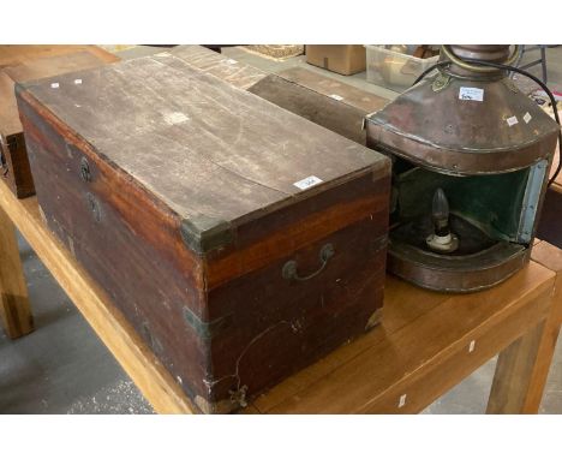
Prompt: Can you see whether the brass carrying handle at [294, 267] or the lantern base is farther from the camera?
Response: lantern base

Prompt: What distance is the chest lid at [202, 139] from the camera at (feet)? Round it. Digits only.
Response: 6

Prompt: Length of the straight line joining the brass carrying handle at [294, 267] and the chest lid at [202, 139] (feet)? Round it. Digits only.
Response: 1

